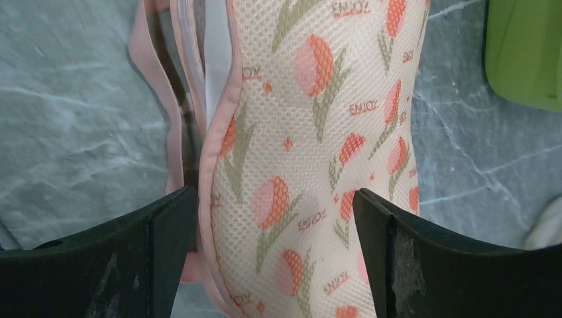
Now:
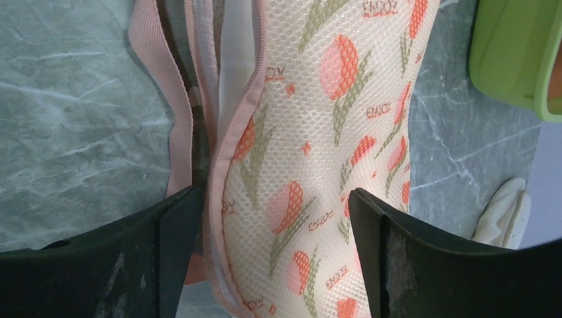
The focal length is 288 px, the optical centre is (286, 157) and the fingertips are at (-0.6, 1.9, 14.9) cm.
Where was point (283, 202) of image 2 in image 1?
[268, 197]
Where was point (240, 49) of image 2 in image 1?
[220, 53]
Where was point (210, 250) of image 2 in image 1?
[201, 244]
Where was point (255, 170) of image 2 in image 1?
[238, 165]
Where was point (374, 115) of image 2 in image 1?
[359, 112]
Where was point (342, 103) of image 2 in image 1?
[322, 99]
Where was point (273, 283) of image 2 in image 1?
[260, 280]
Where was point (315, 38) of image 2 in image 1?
[286, 38]
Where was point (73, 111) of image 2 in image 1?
[82, 114]
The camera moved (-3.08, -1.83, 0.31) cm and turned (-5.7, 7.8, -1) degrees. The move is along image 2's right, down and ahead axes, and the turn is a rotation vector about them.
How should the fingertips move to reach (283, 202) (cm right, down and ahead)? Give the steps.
In image 1: (268, 197)
Lens distortion: small
Corrected for the turn = (268, 197) rotated by (5.7, -7.8, 1) degrees = (228, 168)
Parallax in x = 228 - 283 = -55 px
Pixels from centre = 228 - 286 = -58 px
Depth = (focal length * move right - pixels from centre * move ahead) / parallax = (288 * (-3.08) - (-58) * 0.31) / (-55) = (-887.04 - (-17.98)) / (-55) = -869.06 / (-55) = 15.8 cm
Right of the camera = (x - centre x) * depth / focal length = (283 - 286) * 15.8 / 288 = -0.2 cm
Down from the camera = (y - centre y) * depth / focal length = (202 - 157) * 15.8 / 288 = 2.5 cm
From the fingertips = (right, down, depth) - fingertips = (-0.2, 2.5, 15.8) - (-0.6, 1.9, 14.9) = (0.4, 0.6, 0.9) cm
Between the fingers? maybe
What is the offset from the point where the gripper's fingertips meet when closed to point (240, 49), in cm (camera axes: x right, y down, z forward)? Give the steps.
In image 1: (220, 53)
Lens distortion: small
Corrected for the turn = (220, 53) rotated by (5.7, -7.8, 1) degrees = (175, 12)
Parallax in x = 175 - 240 = -65 px
Pixels from centre = 175 - 286 = -111 px
Depth = (focal length * move right - pixels from centre * move ahead) / parallax = (288 * (-3.08) - (-111) * 0.31) / (-65) = (-887.04 - (-34.41)) / (-65) = -852.63 / (-65) = 13.1 cm
Right of the camera = (x - centre x) * depth / focal length = (240 - 286) * 13.1 / 288 = -2.1 cm
Down from the camera = (y - centre y) * depth / focal length = (49 - 157) * 13.1 / 288 = -4.9 cm
From the fingertips = (right, down, depth) - fingertips = (-2.1, -4.9, 13.1) - (-0.6, 1.9, 14.9) = (-1.5, -6.8, -1.8) cm
Between the fingers? no
